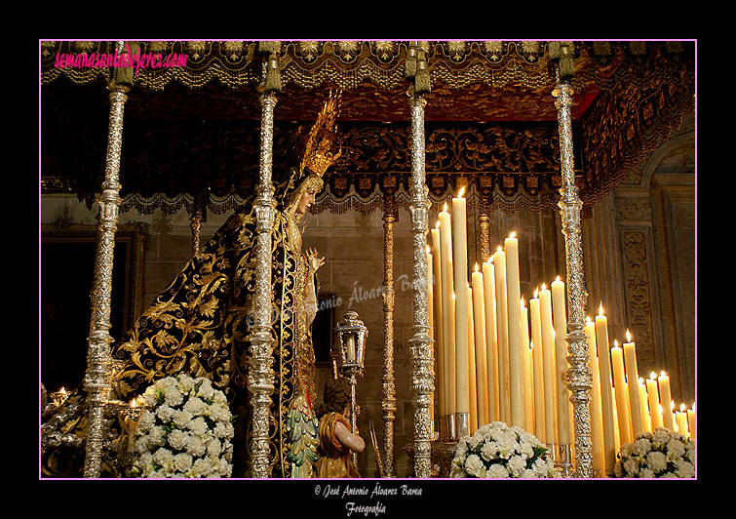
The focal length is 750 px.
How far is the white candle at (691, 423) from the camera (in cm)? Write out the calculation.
Opposite edges: (693, 404), (694, 440)
Actual span ≈ 20.8 cm
Apparent span = sqrt((694 - 693)^2 + (440 - 404)^2) = 36 px
Distance from the camera = focal length * actual span / apparent span = 750 * 20.8 / 36 = 433.3 cm
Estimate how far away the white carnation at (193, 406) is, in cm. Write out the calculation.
Opposite edges: (187, 401), (205, 413)
Actual span ≈ 9.4 cm
Apparent span = sqrt((205 - 187)^2 + (413 - 401)^2) = 22 px
Distance from the camera = focal length * actual span / apparent span = 750 * 9.4 / 22 = 320.5 cm
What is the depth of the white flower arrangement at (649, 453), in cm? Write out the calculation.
Opposite edges: (617, 455), (695, 455)
Actual span ≈ 37.1 cm
Apparent span = 695 - 617 = 78 px
Distance from the camera = focal length * actual span / apparent span = 750 * 37.1 / 78 = 356.7 cm
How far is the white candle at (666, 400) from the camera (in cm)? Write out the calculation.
Opposite edges: (662, 371), (668, 428)
Actual span ≈ 32.5 cm
Apparent span = sqrt((668 - 662)^2 + (428 - 371)^2) = 57 px
Distance from the camera = focal length * actual span / apparent span = 750 * 32.5 / 57 = 427.6 cm
